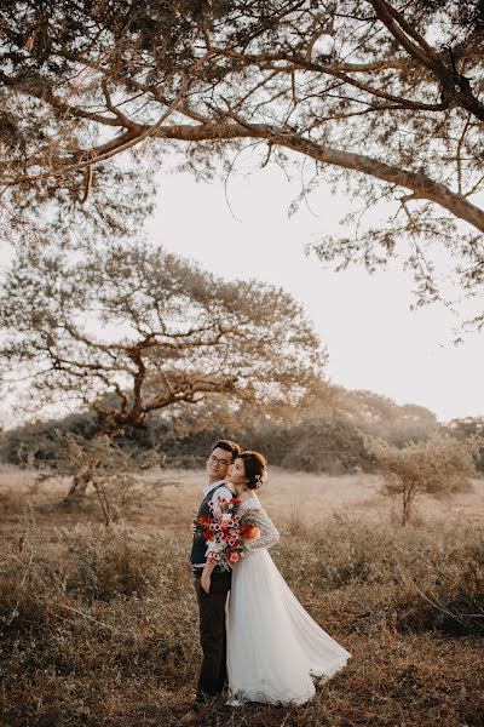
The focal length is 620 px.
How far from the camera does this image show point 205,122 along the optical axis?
5.26m

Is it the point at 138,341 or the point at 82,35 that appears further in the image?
the point at 138,341

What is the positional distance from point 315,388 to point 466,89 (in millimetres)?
9857

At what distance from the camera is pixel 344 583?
22.0ft

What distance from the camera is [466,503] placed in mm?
15180

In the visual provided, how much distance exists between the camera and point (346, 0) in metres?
5.02

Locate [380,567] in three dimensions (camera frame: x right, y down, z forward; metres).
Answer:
(1.56, 2.30, 6.95)

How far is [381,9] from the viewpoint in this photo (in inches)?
175

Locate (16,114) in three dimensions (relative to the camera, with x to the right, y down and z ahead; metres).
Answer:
(-1.59, -1.75, 4.32)

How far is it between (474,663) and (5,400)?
11.6 m

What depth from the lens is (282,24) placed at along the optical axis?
15.9ft

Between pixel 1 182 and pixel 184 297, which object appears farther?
pixel 184 297

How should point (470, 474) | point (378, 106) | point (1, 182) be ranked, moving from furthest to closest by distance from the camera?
point (470, 474) > point (378, 106) > point (1, 182)

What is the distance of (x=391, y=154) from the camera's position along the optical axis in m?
6.27

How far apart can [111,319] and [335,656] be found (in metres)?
10.0

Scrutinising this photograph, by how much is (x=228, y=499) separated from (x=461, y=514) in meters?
8.32

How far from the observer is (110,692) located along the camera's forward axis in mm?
4074

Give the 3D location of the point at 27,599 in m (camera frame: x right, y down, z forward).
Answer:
(-1.89, 2.07, 5.41)

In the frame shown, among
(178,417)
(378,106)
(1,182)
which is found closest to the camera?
(1,182)

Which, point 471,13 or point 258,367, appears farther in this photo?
point 258,367

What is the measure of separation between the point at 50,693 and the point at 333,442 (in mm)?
23979

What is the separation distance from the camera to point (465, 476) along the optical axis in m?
12.4

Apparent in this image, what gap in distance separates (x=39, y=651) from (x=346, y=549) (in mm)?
4130
